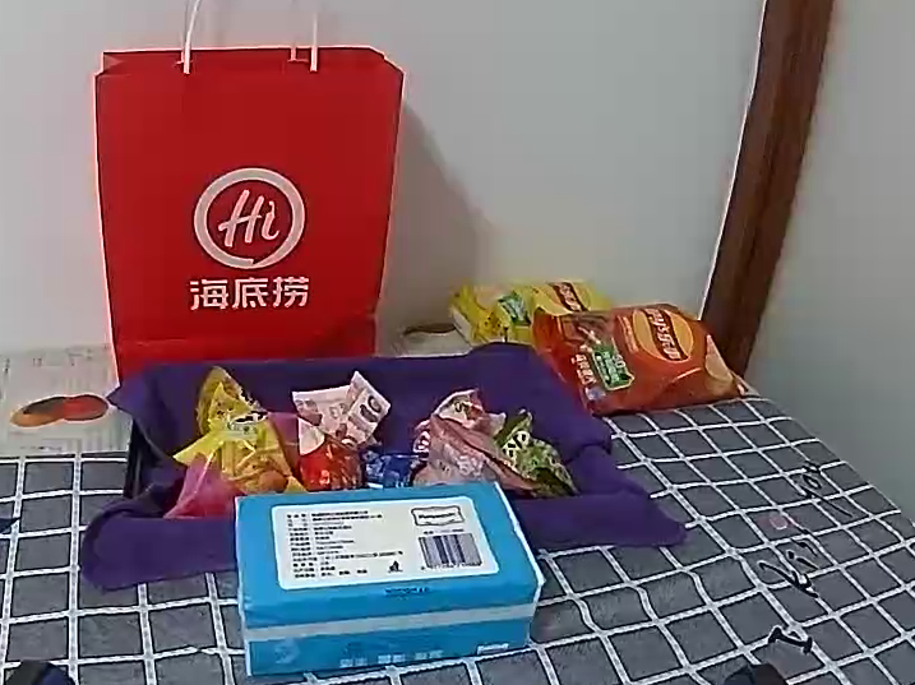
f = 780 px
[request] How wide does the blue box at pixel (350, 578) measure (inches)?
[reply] About 3.8 inches.
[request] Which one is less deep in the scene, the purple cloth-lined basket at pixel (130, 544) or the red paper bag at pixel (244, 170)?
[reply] The purple cloth-lined basket is closer.
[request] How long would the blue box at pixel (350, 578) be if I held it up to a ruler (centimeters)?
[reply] Roughly 15.6 centimeters.
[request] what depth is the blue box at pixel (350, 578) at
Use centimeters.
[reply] That's 39.0 centimeters.
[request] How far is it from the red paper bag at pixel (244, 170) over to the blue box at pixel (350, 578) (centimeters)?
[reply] Looks like 32.6 centimeters.
